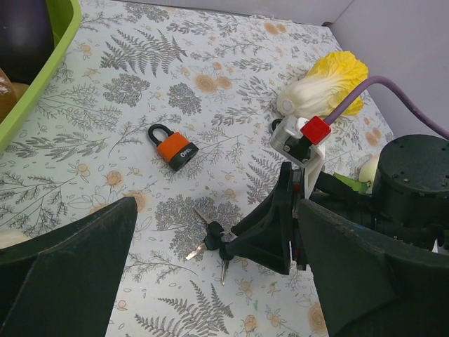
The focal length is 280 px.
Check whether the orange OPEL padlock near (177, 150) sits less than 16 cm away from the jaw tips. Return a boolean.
False
